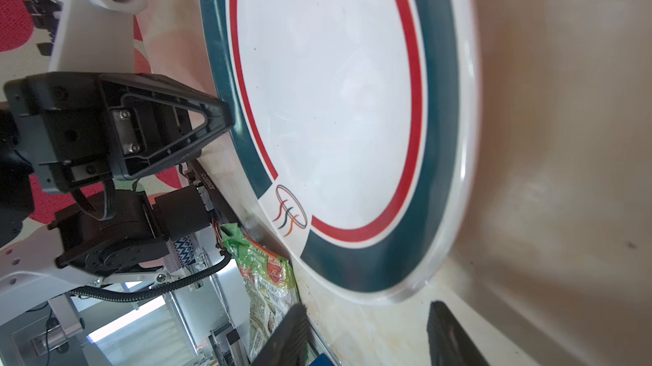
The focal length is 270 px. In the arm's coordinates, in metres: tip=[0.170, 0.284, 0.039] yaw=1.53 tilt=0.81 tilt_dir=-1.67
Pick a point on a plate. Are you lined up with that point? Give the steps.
Plate: pixel (339, 20)
Going straight down, the gripper lands at: (396, 293)
Error right in the image ≈ -0.029 m
Error up in the image ≈ 0.089 m
Image right, in the arm's axes = (cos(yaw), sin(yaw)) = (cos(1.53), sin(1.53)) = (0.041, 0.999)
Image up, in the arm's axes = (-sin(yaw), cos(yaw)) = (-0.999, 0.041)
Move = error right × image right + error up × image up = -0.029 × (0.041, 0.999) + 0.089 × (-0.999, 0.041) = (-0.090, -0.025) m
New position = tip + move = (0.170, 0.284) + (-0.090, -0.025) = (0.080, 0.259) m
Distance to move = √((-0.090)² + (-0.025)²) = 0.093 m
Lined up (within 0.02 m)? 0.093 ≥ 0.02, so no
